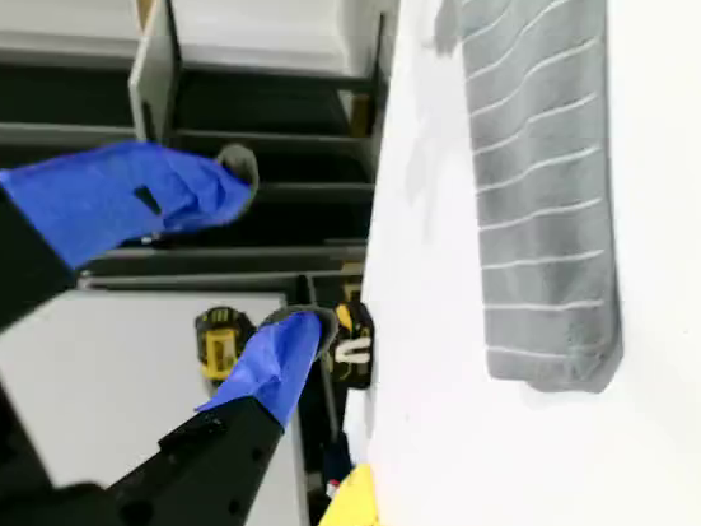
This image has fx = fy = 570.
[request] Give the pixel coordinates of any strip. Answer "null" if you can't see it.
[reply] <545, 195>
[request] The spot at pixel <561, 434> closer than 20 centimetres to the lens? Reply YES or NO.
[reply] NO.
